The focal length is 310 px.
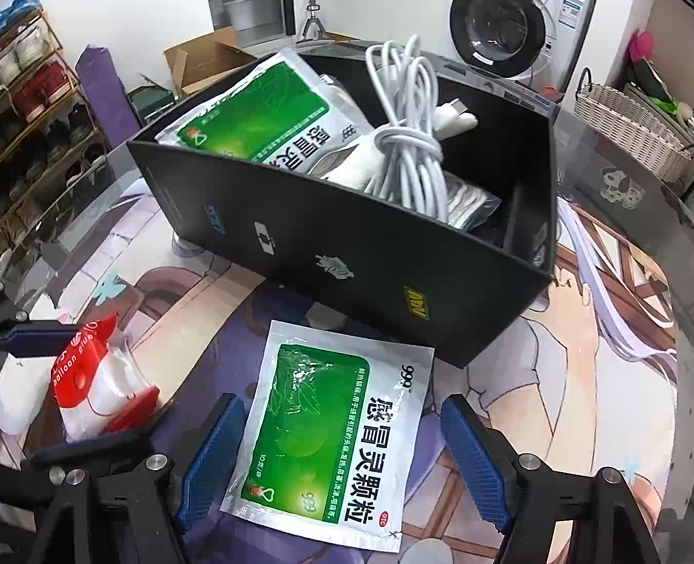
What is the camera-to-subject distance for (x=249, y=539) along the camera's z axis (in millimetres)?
86

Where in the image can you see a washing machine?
(507, 22)

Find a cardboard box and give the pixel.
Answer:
[206,63]

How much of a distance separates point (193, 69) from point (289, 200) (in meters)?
1.409

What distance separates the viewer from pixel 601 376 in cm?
12.0

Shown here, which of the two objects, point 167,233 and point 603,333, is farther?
point 167,233

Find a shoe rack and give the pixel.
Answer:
(12,119)

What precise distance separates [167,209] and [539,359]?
202 mm

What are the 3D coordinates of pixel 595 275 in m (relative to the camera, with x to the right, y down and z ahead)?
(0.160, -0.010, 0.156)

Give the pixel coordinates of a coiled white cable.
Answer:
[410,144]

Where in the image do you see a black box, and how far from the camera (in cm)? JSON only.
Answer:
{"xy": [379, 267], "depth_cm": 9.9}

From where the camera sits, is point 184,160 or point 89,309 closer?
point 184,160

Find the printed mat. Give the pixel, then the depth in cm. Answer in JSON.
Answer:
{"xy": [584, 374], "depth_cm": 12.2}

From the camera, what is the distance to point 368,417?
0.113 m

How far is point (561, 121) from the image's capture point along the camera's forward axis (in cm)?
31.8

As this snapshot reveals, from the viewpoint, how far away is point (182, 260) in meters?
0.158

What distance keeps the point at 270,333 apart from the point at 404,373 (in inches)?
2.36

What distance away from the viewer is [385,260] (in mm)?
95

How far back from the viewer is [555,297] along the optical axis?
0.480 ft

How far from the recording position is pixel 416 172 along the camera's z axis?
0.103 m

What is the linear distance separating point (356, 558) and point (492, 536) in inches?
2.23

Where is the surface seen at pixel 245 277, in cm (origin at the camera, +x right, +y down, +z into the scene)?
(-5.1, -0.3, 15.1)

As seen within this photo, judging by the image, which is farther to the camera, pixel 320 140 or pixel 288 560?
pixel 320 140
